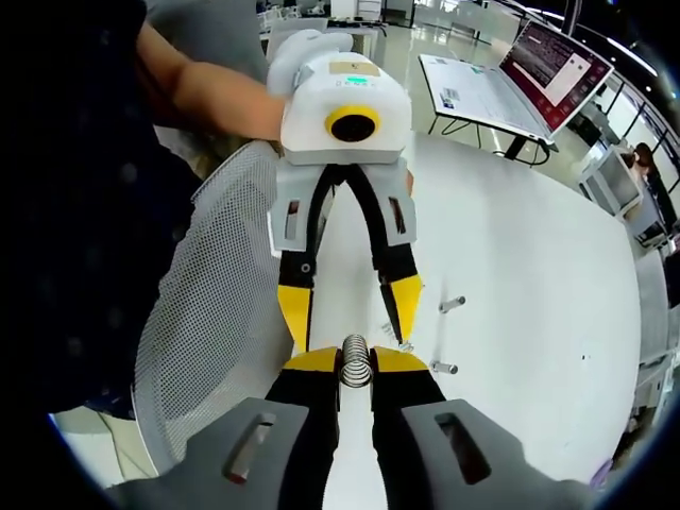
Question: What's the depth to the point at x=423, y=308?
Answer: 11.8 inches

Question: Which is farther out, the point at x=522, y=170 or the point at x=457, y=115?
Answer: The point at x=522, y=170

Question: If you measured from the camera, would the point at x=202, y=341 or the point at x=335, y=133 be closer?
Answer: The point at x=335, y=133

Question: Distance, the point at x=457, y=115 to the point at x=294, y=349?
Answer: 17.3 inches

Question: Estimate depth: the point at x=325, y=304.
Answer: 12.0 inches

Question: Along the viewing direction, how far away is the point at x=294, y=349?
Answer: 10.9 inches

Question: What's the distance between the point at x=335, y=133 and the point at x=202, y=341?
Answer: 9.7 inches

